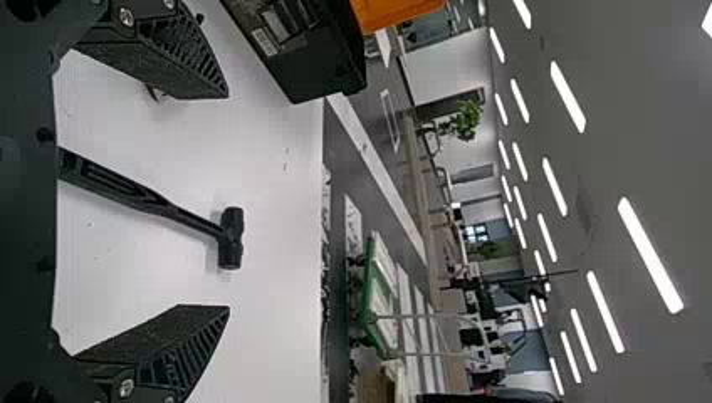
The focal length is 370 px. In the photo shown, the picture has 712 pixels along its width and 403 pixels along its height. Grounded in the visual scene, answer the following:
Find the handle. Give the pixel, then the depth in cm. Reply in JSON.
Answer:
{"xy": [118, 185], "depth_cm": 28.9}

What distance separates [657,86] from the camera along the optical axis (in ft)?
10.272

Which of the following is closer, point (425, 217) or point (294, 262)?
point (294, 262)

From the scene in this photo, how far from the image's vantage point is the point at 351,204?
134.70 inches

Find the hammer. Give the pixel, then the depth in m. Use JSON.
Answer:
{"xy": [160, 204], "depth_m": 0.323}

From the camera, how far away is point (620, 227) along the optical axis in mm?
4524

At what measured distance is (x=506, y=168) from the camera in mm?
11175

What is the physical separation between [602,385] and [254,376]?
8465 mm

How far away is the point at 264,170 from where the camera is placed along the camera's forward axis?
54.4cm

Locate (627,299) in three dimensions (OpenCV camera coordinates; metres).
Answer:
(3.538, 1.332, 4.815)

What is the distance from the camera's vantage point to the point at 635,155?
375.5 centimetres

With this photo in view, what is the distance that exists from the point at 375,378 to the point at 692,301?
3013mm

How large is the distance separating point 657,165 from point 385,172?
3102mm

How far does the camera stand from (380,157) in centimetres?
522.6

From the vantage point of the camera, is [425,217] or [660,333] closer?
[660,333]

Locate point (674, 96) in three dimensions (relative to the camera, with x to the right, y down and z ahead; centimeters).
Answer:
(253.9, -84.1, 293.7)

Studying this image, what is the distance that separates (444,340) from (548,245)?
3.774 m

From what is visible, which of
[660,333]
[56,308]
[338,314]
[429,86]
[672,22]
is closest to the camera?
[56,308]

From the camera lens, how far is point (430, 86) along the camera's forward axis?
33.605ft
